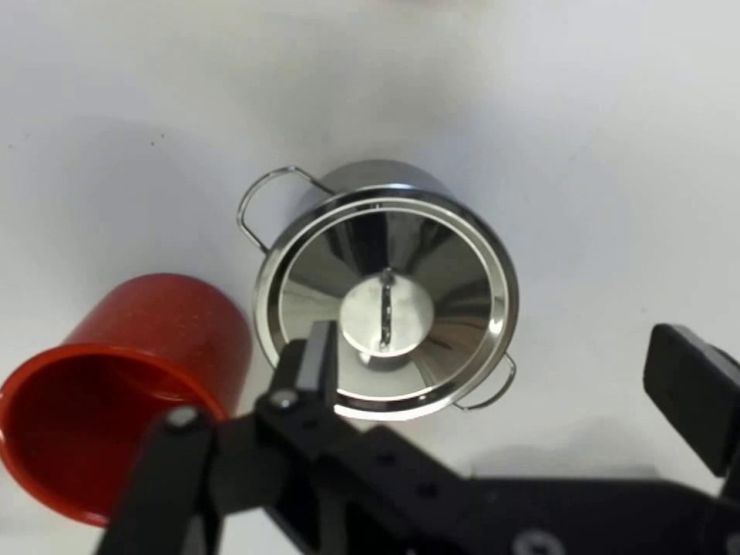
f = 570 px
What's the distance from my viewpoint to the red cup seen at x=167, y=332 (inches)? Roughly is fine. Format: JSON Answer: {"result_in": 9}
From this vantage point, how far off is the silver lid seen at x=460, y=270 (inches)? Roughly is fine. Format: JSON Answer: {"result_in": 8}
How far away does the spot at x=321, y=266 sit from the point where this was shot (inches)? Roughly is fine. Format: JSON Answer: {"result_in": 8}
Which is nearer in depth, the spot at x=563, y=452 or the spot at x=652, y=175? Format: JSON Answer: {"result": "spot at x=652, y=175"}
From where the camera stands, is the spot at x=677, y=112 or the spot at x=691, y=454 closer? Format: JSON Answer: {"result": "spot at x=677, y=112"}
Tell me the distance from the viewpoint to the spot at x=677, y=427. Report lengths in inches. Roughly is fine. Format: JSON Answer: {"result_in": 6}
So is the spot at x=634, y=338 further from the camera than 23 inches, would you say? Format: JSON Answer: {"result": false}
